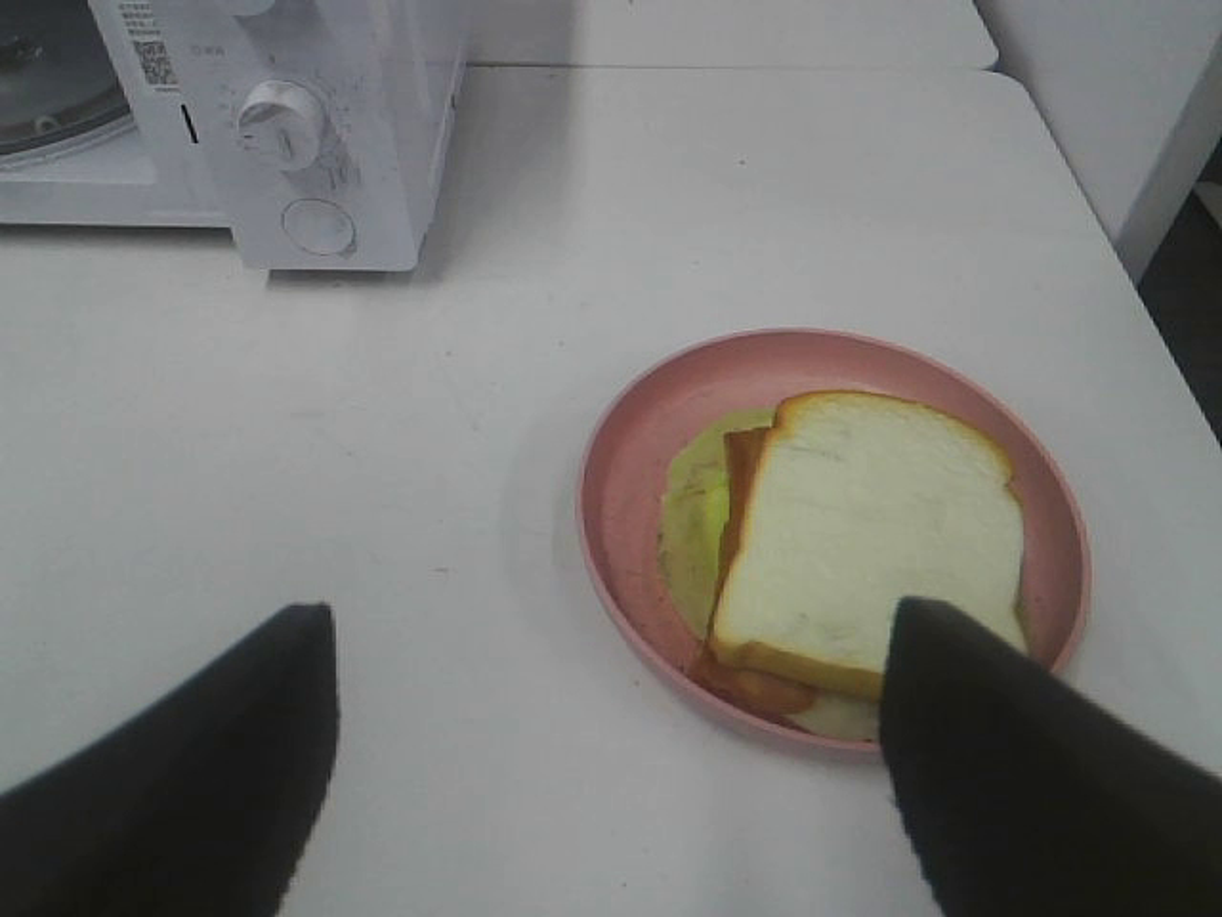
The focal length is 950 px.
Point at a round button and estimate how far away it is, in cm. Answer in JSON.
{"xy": [319, 228], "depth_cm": 49.2}
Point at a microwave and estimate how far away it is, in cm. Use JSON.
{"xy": [287, 123], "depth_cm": 42.8}
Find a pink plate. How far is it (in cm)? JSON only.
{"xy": [757, 367], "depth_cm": 46.6}
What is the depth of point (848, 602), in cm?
34.3
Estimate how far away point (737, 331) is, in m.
0.508
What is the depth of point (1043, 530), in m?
0.404
